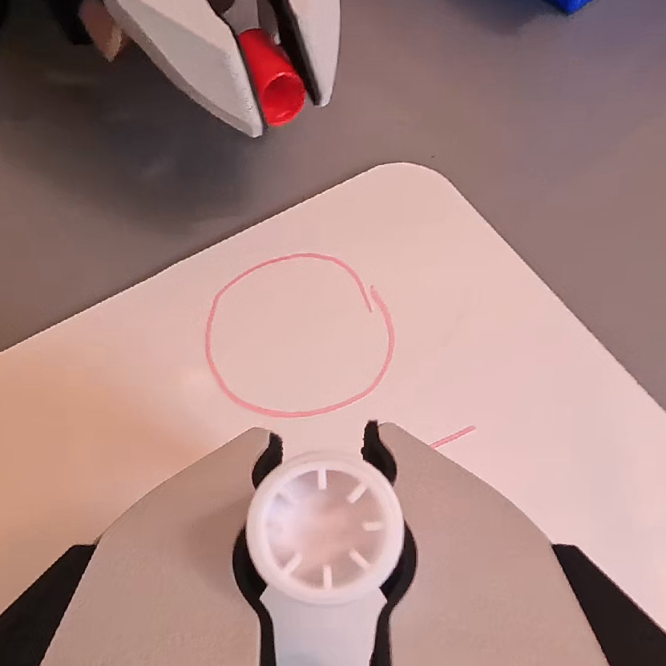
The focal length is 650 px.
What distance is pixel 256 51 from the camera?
214 millimetres

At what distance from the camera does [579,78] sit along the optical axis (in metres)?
0.303

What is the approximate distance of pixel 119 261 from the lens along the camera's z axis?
0.242 m

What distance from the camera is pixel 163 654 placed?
7.0cm

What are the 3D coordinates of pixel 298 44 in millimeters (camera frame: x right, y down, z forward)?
(-10, -77, 207)

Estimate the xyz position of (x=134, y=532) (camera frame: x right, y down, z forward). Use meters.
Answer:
(-0.030, 0.031, 0.093)

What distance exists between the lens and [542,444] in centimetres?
20.5

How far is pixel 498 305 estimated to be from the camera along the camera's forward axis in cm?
23.5

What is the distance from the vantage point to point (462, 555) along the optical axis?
0.088m

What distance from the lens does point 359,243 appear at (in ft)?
0.818

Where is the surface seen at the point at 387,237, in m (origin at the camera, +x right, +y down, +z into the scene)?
(0.020, -0.031, 0.251)

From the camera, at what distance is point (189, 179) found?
266 millimetres
